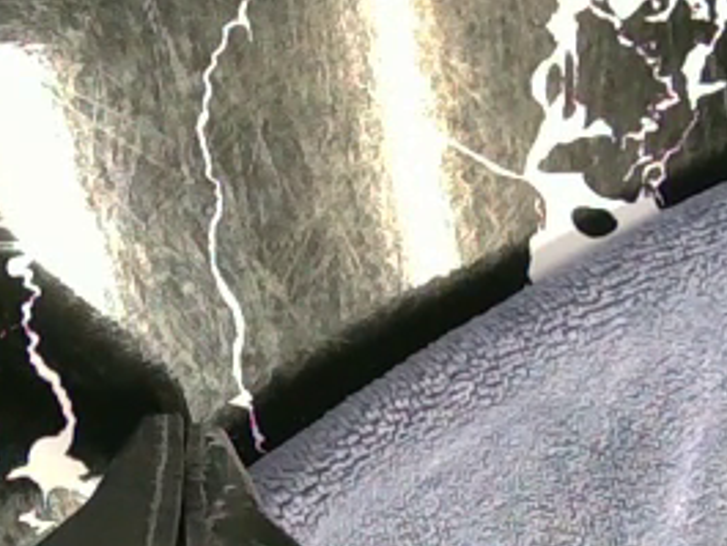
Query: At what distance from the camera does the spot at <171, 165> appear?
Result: Approximately 13.8 cm.
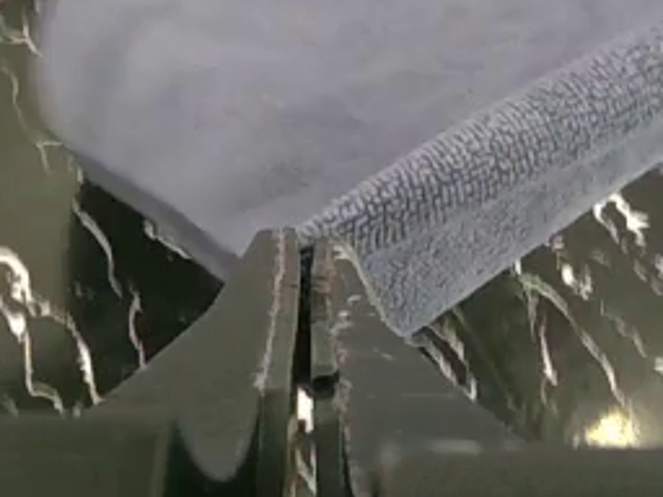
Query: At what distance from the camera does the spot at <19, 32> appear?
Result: Approximately 54.7 cm.
